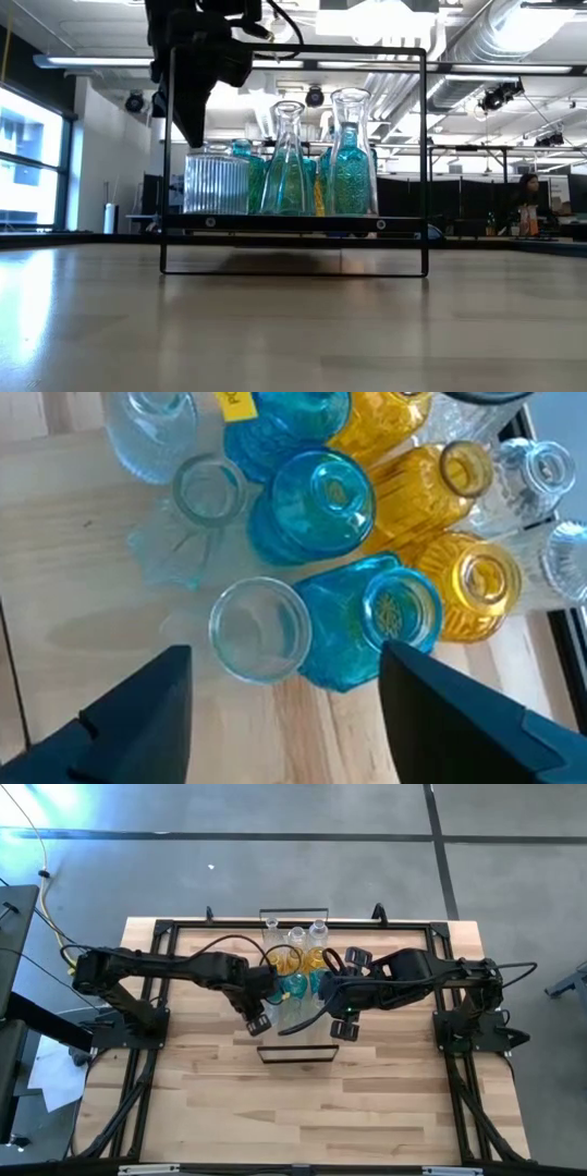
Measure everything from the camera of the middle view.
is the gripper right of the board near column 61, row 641 Yes
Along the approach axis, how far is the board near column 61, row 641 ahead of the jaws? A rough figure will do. About 23 cm
